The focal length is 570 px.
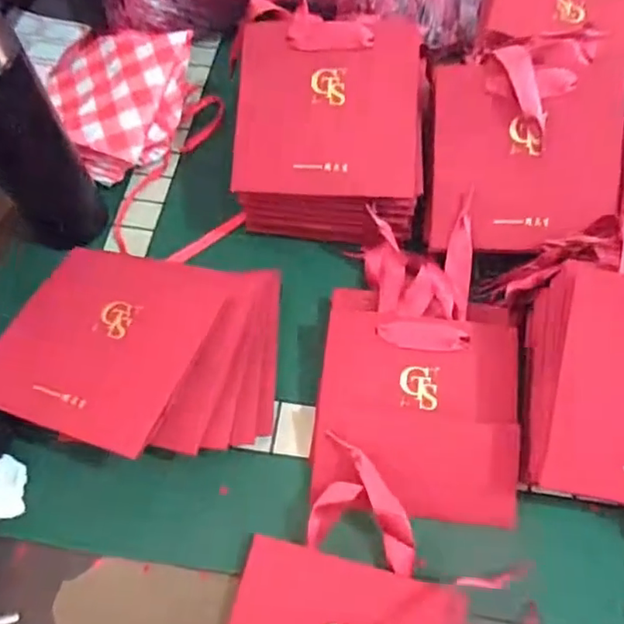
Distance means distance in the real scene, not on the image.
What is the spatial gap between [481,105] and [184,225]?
0.892 feet

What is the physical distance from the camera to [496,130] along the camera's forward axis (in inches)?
17.22

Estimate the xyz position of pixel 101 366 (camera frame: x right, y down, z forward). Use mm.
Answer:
(-146, 37, 398)

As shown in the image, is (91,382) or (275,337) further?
(275,337)

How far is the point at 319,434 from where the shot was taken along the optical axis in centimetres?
41.1

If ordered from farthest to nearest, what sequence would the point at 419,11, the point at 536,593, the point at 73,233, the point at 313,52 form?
the point at 419,11 > the point at 73,233 > the point at 313,52 > the point at 536,593

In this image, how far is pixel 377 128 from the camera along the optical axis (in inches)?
17.30

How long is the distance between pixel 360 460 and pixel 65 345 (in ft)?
0.721

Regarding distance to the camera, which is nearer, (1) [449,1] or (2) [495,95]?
(2) [495,95]

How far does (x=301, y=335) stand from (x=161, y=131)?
0.788ft

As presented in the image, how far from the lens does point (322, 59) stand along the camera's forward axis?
1.475 ft

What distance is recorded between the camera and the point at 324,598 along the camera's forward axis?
369mm

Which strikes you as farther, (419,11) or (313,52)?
(419,11)

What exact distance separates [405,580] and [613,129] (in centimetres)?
35.7

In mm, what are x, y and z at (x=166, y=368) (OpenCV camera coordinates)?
(-100, 39, 393)

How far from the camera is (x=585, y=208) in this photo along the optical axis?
0.438 metres

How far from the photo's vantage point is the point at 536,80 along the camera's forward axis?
43.1 cm

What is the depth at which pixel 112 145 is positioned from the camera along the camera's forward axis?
1.690 feet

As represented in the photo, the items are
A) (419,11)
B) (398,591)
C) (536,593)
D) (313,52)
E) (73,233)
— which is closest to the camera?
(398,591)

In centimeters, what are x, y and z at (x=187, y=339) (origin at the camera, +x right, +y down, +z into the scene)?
(-8.7, 1.9, 40.2)

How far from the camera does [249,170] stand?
439mm

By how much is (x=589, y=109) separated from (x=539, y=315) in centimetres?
16.0

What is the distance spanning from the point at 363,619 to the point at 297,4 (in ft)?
1.496
